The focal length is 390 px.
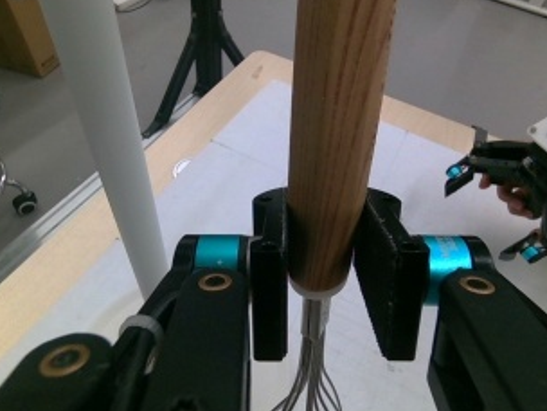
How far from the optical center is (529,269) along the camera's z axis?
49.1 centimetres

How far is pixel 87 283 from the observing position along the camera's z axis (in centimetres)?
42.7

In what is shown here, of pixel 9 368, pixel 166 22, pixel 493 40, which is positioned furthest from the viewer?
pixel 493 40

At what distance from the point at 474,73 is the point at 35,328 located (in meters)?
2.068

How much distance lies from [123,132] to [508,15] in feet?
9.401

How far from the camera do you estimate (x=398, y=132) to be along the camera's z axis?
63.3cm

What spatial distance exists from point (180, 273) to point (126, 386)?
0.092ft

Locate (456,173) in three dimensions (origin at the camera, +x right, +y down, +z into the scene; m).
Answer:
(0.207, -0.036, 0.435)

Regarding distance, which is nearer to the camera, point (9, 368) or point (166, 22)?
point (9, 368)

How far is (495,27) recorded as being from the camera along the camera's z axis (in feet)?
7.207

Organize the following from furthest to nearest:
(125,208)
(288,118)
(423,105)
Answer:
1. (423,105)
2. (288,118)
3. (125,208)

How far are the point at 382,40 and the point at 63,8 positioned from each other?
0.093 m

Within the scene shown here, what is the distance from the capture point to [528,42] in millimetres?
2123

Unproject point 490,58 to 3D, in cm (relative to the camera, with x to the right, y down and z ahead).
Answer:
(112.3, -75.9, 196.9)

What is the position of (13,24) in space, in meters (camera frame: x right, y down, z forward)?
(-0.936, -0.652, 1.427)

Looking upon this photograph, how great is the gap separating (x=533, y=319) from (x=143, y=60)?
190.3 centimetres

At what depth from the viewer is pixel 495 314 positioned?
6.2cm

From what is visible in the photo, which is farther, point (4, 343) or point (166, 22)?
point (166, 22)

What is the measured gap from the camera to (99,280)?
0.432 meters

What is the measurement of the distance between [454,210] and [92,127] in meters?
0.513

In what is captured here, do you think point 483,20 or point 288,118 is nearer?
point 288,118

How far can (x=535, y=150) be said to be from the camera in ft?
1.292

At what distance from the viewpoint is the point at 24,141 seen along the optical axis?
1399mm
